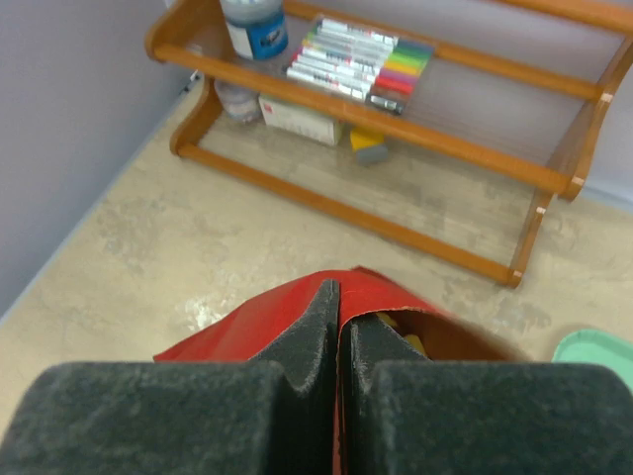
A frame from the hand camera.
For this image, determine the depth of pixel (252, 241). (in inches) 22.1
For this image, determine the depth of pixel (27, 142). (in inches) 21.2
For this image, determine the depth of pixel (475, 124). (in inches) 21.8
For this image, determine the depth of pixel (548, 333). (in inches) 18.4
